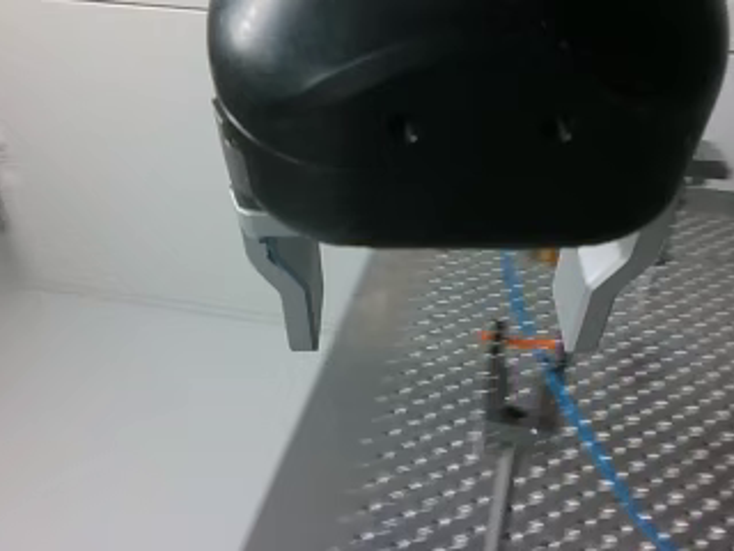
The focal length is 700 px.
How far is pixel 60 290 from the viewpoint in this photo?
68.12 inches

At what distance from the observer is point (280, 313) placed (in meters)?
1.60

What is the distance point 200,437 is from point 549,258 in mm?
943

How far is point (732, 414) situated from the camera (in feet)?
1.51

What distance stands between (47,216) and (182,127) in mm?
451

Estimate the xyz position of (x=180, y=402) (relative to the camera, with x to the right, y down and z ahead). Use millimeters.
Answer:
(-381, 260, 1431)

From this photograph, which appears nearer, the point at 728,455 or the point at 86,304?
the point at 728,455

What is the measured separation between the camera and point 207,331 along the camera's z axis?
161.3 cm

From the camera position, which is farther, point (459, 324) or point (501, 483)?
point (459, 324)

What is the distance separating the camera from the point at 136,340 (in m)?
1.59

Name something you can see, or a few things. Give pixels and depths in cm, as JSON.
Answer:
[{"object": "clip", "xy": [512, 416], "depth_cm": 29.1}]

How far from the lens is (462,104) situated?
0.255 feet

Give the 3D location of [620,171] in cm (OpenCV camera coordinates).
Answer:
(3.1, -1.3, 8.5)

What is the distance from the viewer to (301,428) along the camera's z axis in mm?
455

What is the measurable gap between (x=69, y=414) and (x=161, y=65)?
0.70 metres

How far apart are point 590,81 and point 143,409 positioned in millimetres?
1450

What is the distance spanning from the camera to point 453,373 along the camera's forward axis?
496 mm
